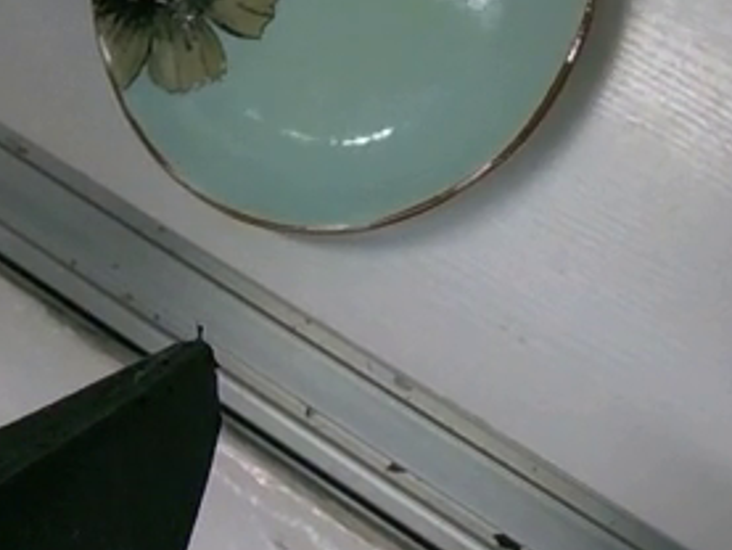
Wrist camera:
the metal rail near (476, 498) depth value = 37.2 cm
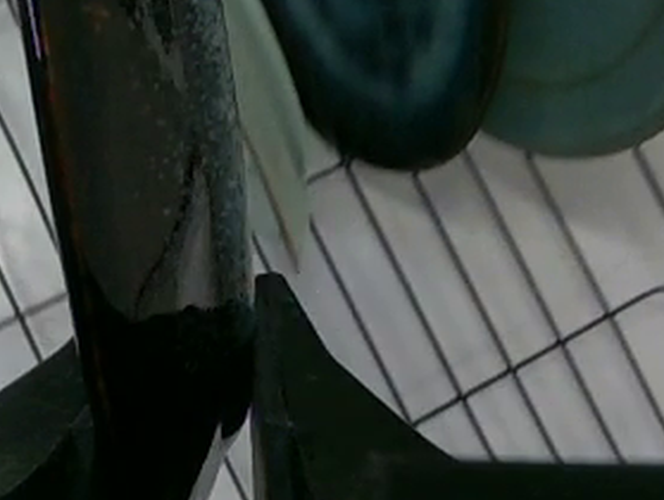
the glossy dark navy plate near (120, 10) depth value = 8.9 cm
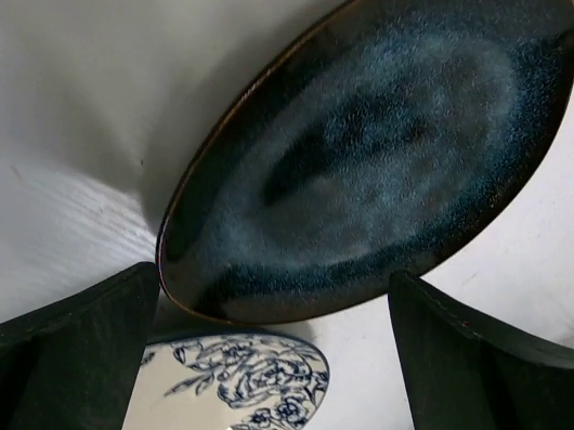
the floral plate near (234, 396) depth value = 26.8 cm
